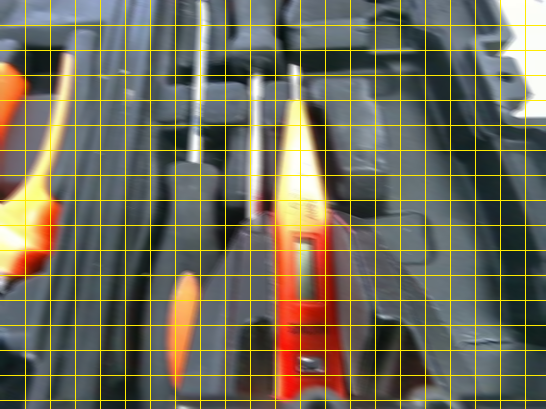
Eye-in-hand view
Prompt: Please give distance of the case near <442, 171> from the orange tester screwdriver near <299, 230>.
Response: about 7.3cm

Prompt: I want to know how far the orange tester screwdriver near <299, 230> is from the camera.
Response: about 9.3cm

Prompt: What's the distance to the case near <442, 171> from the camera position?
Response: about 13.1cm

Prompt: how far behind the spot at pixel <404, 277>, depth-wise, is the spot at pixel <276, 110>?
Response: about 5.8cm

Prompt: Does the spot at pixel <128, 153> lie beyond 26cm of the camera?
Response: nope

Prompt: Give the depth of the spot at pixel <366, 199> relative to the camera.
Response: about 11.4cm

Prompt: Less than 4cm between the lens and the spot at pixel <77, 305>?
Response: nope

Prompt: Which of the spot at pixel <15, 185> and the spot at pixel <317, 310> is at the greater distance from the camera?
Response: the spot at pixel <15, 185>

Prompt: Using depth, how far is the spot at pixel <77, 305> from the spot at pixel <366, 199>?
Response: about 9.5cm

